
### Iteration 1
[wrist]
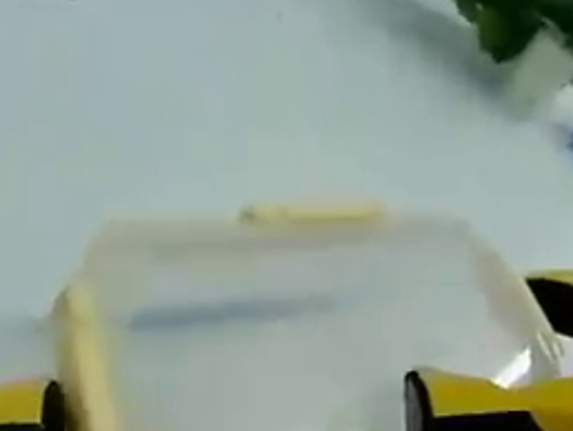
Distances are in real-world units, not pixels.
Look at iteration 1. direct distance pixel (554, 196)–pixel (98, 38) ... 47 centimeters

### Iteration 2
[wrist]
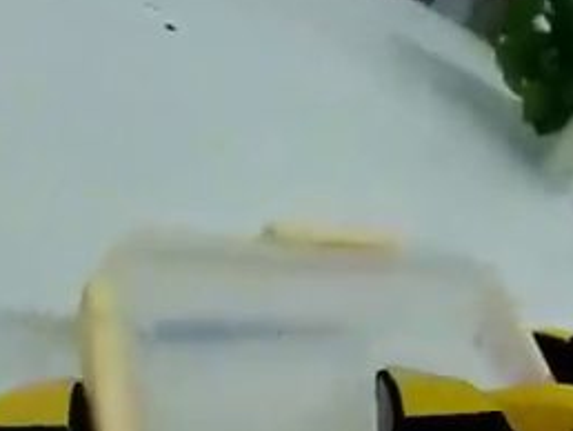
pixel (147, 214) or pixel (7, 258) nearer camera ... Pixel (7, 258)
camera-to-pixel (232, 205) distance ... 26 centimeters

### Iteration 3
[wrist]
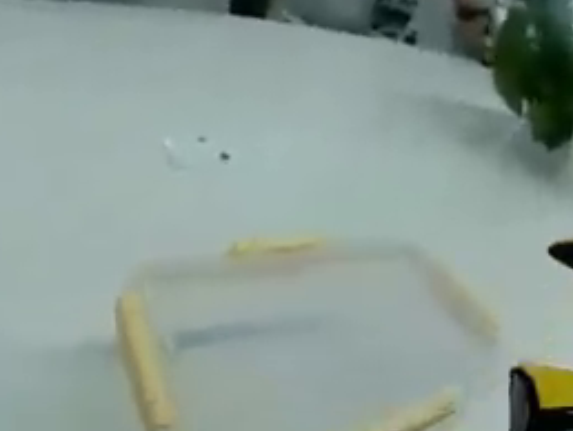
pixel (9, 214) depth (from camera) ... 30 centimeters
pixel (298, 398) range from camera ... 25 centimeters
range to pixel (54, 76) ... 49 centimeters
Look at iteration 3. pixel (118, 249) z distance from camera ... 31 centimeters
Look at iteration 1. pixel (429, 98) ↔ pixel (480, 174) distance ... 11 centimeters
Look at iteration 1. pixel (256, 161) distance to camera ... 29 centimeters
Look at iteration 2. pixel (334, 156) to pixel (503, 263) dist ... 18 centimeters
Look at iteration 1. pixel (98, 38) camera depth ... 30 centimeters
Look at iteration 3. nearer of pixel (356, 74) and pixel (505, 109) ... Pixel (356, 74)
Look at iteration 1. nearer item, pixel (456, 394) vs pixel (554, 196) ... Pixel (456, 394)
